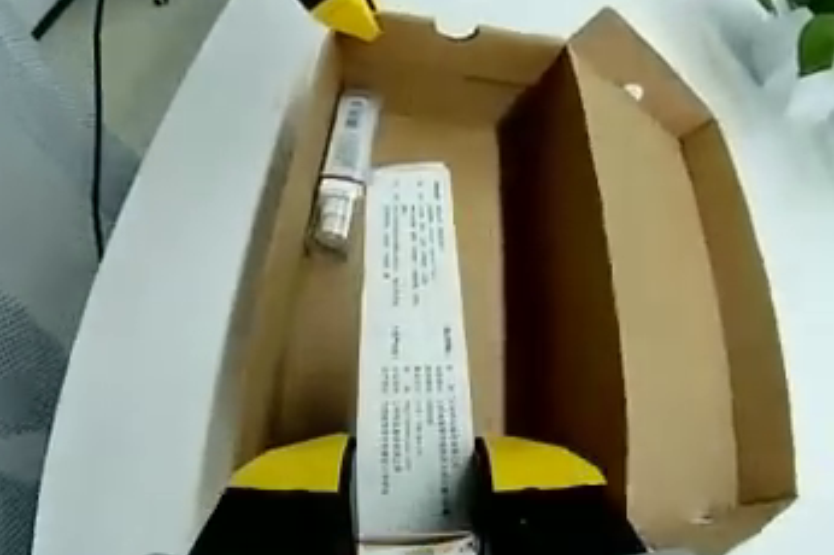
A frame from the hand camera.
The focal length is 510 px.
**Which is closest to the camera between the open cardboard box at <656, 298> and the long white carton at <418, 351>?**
The long white carton

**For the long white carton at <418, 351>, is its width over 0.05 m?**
No

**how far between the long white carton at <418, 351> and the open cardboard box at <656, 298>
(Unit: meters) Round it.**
Around 0.18 m

